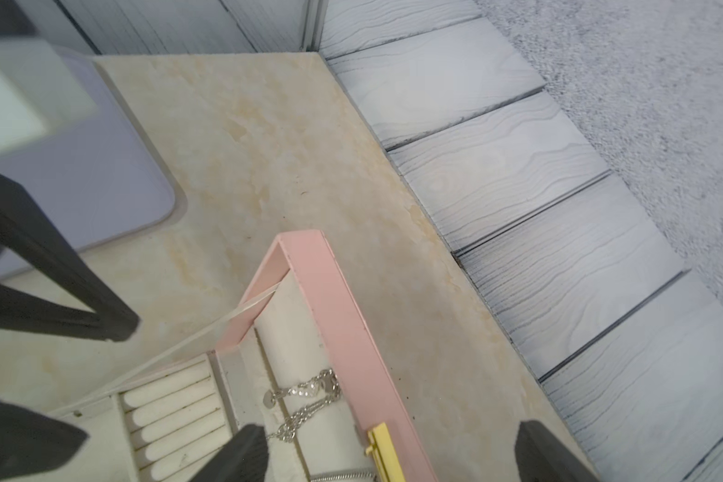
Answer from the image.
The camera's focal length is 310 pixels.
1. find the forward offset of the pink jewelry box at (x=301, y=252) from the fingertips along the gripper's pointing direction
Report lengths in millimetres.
~86 millimetres.
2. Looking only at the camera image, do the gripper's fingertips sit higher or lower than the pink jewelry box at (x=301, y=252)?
Lower.
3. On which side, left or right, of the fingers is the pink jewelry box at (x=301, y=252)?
Left.
